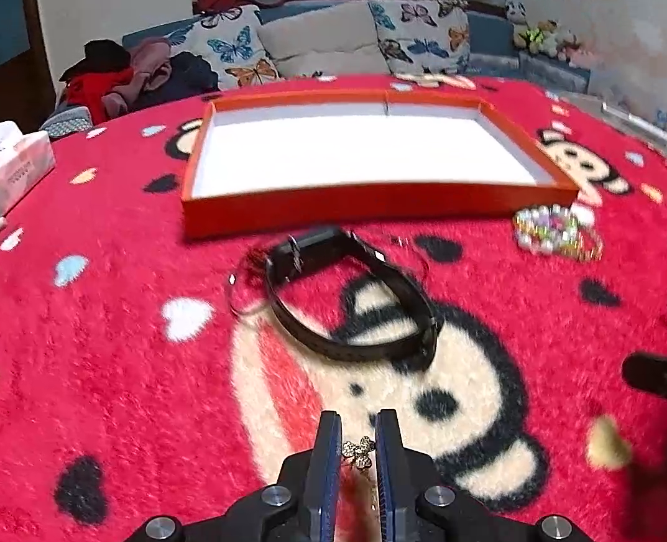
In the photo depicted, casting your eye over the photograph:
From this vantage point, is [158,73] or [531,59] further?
[531,59]

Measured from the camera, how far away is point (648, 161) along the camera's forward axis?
15.35 inches

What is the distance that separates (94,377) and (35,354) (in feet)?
0.188

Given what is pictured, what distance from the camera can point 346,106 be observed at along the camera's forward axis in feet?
1.243

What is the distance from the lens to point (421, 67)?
1730mm

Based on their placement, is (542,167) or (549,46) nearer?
(542,167)

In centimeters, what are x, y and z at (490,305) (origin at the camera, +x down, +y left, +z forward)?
(1.8, -8.7, 19.9)

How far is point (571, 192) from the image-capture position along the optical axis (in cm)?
26.3

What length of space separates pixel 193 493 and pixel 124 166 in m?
0.323

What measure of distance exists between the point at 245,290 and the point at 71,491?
0.141 m

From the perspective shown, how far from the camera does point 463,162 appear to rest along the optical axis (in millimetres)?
323

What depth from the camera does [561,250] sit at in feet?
0.794

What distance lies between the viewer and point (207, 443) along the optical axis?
144 mm

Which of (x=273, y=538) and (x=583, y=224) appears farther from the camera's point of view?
(x=583, y=224)

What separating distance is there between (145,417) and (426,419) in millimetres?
127

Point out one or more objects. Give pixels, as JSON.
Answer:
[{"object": "small gold butterfly necklace", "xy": [360, 452]}]

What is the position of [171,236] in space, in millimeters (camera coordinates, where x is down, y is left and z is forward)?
(-26, 111, 246)

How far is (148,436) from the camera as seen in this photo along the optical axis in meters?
0.145
